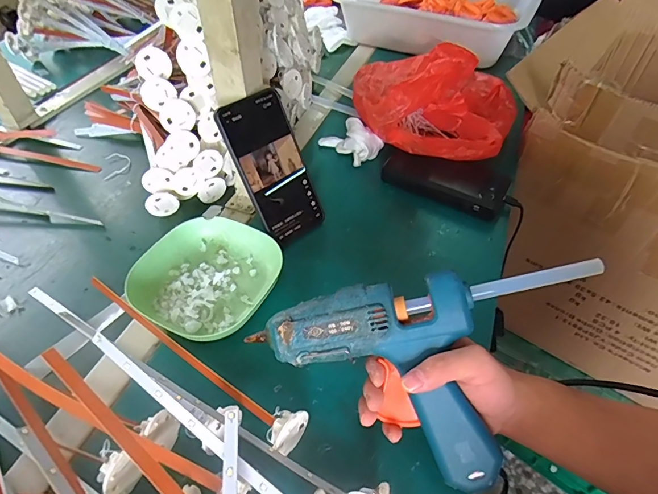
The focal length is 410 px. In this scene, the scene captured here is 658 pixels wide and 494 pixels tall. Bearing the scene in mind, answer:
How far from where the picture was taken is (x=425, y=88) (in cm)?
51.9

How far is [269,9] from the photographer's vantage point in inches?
21.83

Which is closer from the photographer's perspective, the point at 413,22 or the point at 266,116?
the point at 266,116

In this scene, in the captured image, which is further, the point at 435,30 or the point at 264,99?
the point at 435,30

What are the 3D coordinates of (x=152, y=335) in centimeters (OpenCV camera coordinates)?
(-17.5, 8.8, 40.5)

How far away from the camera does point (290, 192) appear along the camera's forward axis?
0.476 metres

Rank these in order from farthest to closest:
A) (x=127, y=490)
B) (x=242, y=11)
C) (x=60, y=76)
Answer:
1. (x=60, y=76)
2. (x=242, y=11)
3. (x=127, y=490)

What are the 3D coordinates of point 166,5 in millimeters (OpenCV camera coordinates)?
(-183, -271, 458)

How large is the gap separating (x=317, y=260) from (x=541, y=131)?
1.164 feet

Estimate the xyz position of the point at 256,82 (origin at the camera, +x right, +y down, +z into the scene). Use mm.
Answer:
(-79, -179, 446)

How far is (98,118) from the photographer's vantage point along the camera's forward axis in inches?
26.25

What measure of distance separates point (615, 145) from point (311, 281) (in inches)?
15.69

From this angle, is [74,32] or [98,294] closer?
[98,294]

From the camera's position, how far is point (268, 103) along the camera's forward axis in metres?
0.443

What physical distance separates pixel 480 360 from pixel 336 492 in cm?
13.9

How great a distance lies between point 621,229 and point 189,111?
22.59 inches

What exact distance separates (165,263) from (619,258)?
1.954 feet

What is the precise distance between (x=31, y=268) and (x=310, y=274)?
329 millimetres

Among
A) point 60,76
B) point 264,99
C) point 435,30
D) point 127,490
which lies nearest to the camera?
point 127,490

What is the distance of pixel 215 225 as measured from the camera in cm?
47.6

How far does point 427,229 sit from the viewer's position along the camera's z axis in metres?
0.512

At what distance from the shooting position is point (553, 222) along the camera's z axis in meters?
0.605

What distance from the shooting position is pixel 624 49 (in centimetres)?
74.0
